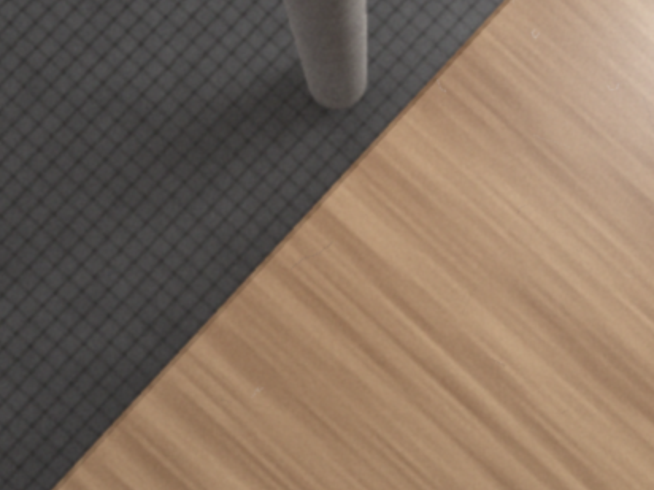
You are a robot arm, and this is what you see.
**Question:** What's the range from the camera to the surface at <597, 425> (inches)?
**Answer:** Around 8.5 in

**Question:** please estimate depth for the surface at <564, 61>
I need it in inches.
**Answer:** Around 8.9 in

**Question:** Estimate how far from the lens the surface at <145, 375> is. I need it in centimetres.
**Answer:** Around 98.3 cm

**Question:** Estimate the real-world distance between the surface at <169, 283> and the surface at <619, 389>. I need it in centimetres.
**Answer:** Around 84.4 cm

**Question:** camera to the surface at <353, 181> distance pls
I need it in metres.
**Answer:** Around 0.227 m

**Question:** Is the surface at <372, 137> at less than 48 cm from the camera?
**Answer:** No

